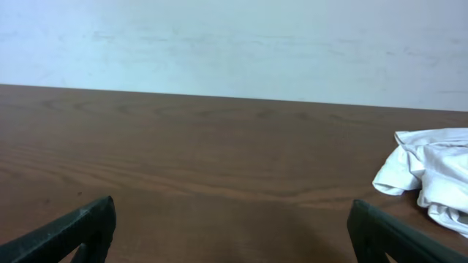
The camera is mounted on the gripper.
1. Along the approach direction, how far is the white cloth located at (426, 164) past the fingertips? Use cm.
20.4 cm
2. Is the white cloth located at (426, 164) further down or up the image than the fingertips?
Up
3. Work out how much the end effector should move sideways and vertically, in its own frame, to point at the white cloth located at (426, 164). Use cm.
Right by 26.6 cm / down by 10.4 cm
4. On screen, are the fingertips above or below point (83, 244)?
Above
